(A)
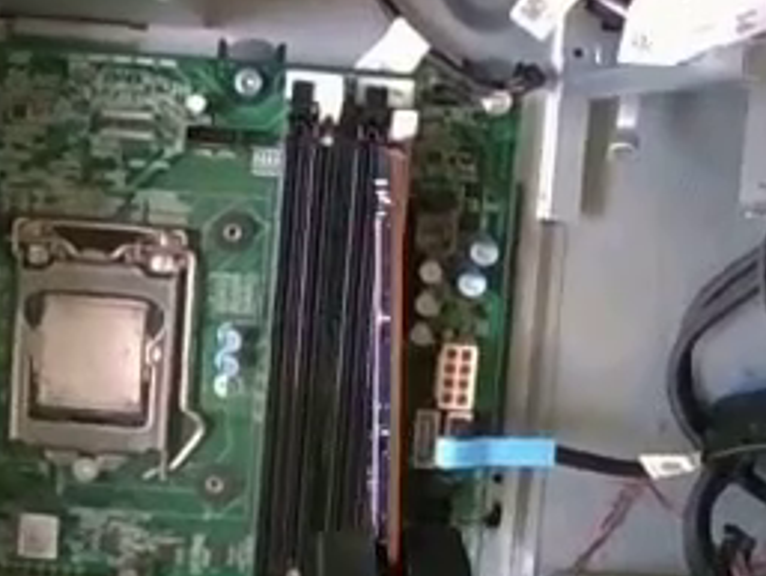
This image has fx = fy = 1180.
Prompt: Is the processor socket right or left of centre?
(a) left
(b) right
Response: a

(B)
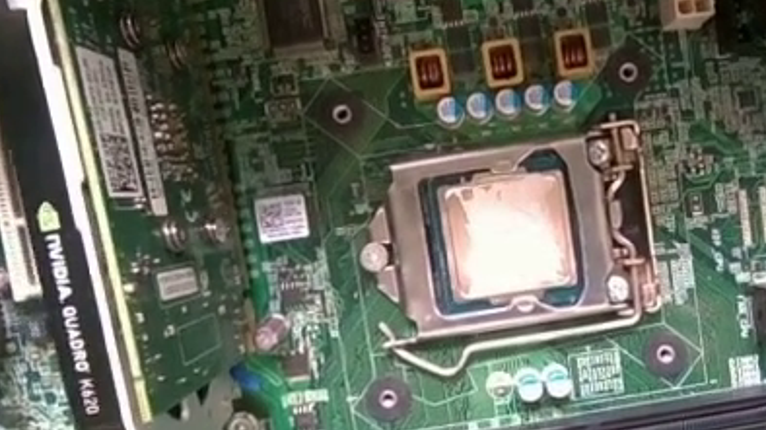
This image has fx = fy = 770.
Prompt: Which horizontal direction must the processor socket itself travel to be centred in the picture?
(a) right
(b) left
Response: b

